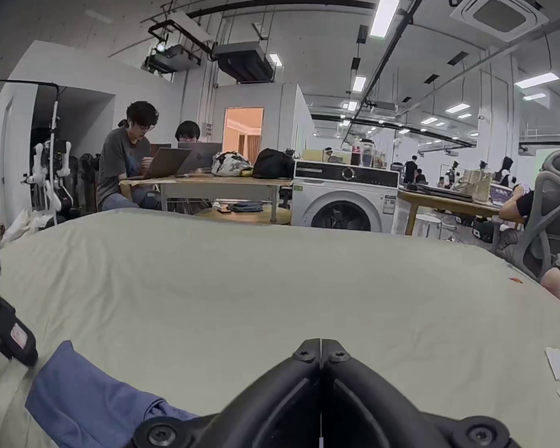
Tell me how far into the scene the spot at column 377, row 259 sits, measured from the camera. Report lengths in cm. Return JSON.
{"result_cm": 62.3}

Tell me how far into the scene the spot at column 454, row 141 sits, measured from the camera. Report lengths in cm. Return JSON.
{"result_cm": 589.1}

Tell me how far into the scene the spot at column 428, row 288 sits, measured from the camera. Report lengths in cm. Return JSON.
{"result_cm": 44.5}

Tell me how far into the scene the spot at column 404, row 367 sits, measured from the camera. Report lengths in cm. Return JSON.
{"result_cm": 23.6}

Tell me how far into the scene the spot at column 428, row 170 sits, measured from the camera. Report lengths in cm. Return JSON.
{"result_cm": 639.5}

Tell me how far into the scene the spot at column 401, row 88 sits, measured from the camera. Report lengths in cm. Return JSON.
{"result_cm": 672.4}

